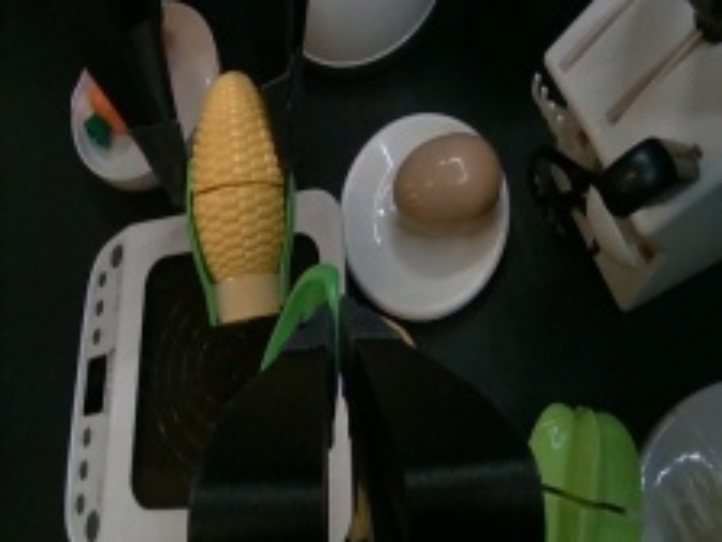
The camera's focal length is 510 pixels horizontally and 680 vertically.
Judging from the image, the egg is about 2 inches long.
